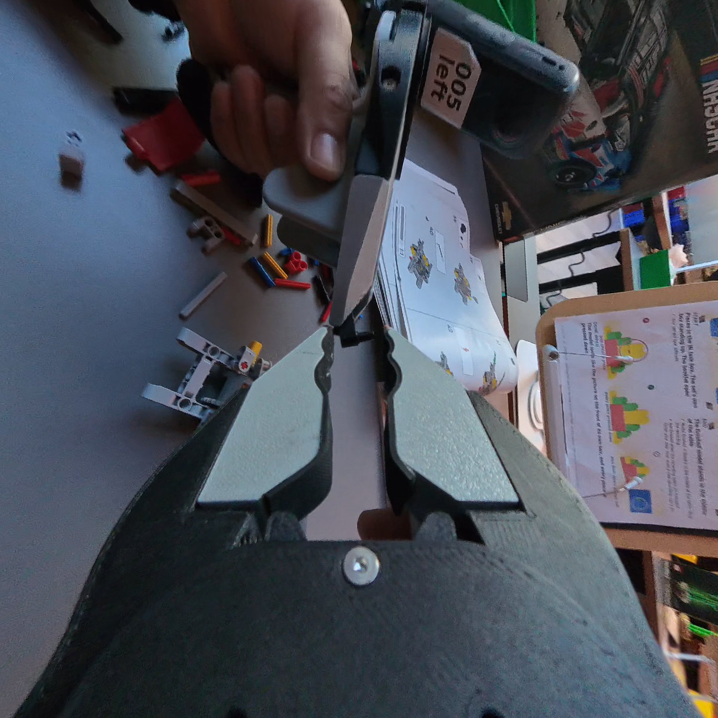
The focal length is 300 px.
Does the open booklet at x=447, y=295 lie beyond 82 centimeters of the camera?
Nope
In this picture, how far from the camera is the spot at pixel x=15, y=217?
14.0 centimeters
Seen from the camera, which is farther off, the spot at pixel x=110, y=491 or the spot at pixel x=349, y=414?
The spot at pixel x=349, y=414
